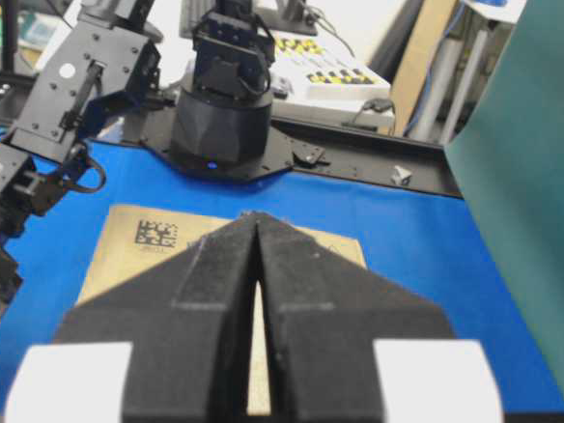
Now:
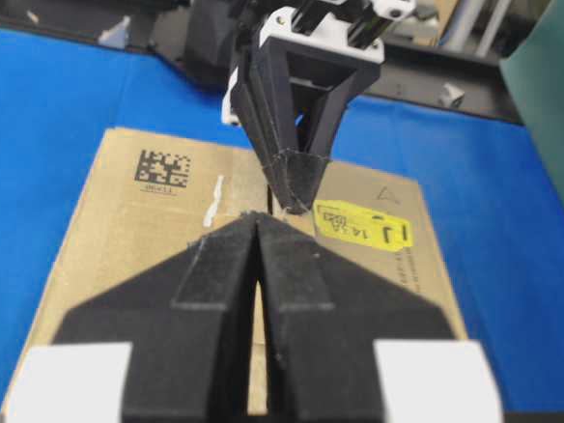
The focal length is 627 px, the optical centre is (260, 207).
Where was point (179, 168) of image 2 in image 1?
[169, 233]
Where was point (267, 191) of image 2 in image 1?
hidden
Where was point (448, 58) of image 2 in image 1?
[398, 143]
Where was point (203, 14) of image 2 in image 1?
[185, 111]
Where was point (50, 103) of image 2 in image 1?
hidden
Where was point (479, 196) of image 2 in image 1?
[423, 258]
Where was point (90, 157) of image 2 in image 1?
[92, 233]
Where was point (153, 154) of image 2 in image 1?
[148, 223]
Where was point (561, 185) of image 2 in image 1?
[494, 248]
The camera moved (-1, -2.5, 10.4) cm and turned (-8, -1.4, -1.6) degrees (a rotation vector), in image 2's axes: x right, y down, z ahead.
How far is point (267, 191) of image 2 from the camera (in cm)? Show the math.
Match in image 1: hidden, so can't triangulate
Depth ≈ 37.2 cm
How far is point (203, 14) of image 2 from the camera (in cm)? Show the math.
Match in image 1: (185, 111)
Lens distortion: small
Corrected for the turn = (185, 111) rotated by (8, 1.4, 1.6) degrees = (202, 17)
Parallax in y = 17 − 14 = 3 px, too small to triangulate
Depth ≈ 64.6 cm
